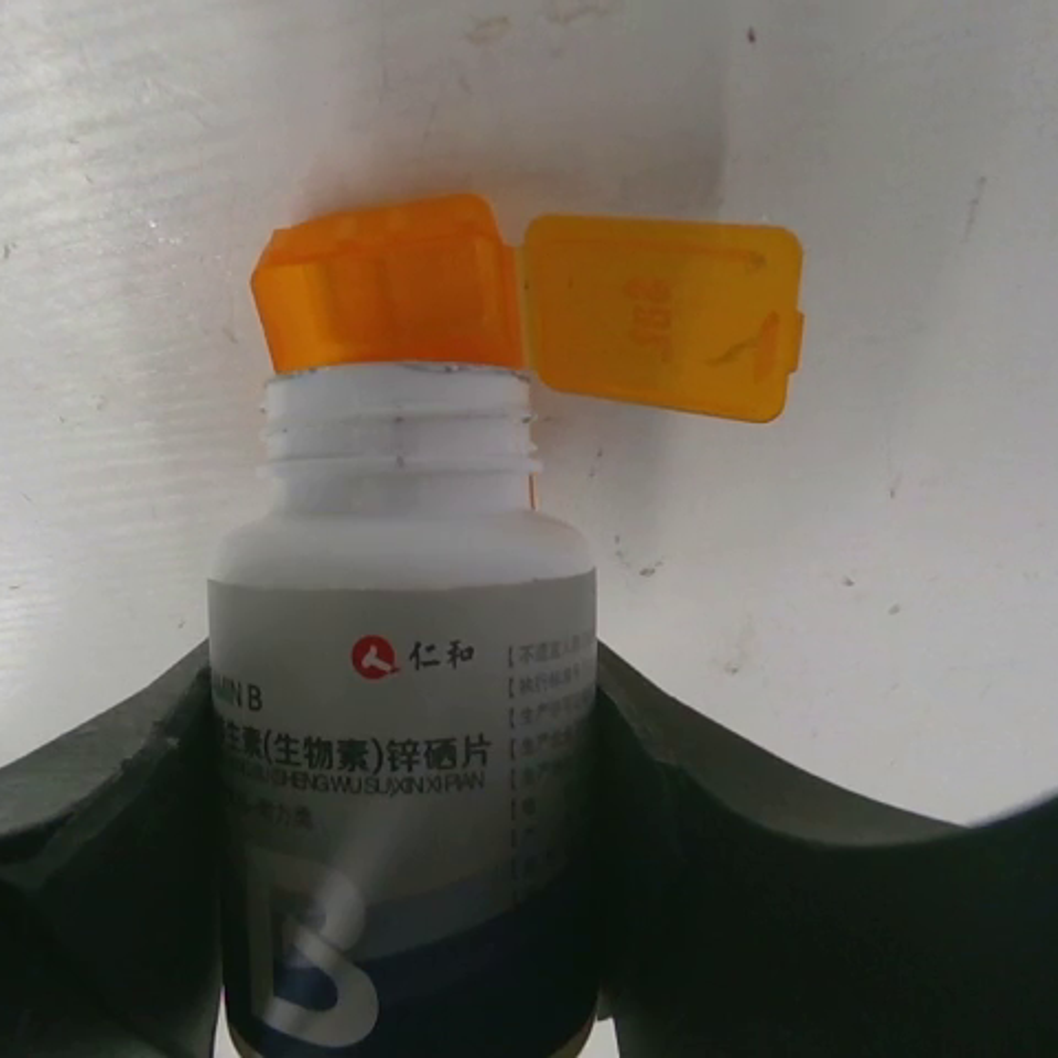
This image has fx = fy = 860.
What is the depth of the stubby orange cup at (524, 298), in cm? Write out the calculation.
True size ≈ 7.6 cm
Edges: (256, 270), (800, 328)
Size in pixels = √((800 - 256)² + (328 - 270)²) = 547 px
Distance from the camera = focal length × true size / size in pixels = 860 × 7.6 / 547 = 11.9 cm
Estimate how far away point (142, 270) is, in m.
0.148
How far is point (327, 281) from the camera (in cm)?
12.5
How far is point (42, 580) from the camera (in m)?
0.192
